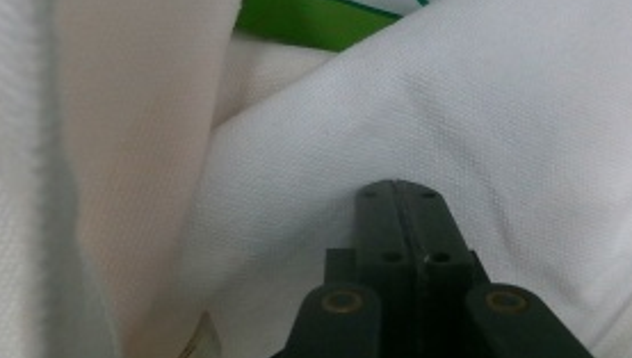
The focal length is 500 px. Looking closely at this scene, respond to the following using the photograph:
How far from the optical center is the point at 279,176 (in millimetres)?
101

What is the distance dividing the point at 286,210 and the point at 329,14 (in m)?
0.059

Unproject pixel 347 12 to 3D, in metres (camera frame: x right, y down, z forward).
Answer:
(0.009, -0.043, 0.130)

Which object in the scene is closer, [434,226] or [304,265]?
[434,226]

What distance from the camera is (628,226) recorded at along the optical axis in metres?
0.133

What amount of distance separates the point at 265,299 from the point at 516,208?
2.48 inches

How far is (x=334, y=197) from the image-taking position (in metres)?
0.104

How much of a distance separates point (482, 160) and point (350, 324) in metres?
0.063

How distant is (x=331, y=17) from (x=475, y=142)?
51 millimetres

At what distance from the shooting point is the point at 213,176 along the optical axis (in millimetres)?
101

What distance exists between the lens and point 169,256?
3.80 inches

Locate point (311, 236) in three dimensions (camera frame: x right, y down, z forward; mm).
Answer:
(-1, 12, 104)

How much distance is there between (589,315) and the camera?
0.415 ft

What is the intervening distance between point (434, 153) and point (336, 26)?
4.8 centimetres

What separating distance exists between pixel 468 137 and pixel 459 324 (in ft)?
0.166

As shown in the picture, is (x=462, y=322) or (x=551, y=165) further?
(x=551, y=165)

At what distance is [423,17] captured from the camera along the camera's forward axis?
0.414ft

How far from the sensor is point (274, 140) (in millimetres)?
101

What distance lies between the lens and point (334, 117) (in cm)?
10.3

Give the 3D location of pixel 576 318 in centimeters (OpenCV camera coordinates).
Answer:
(6.8, 3.7, 12.5)
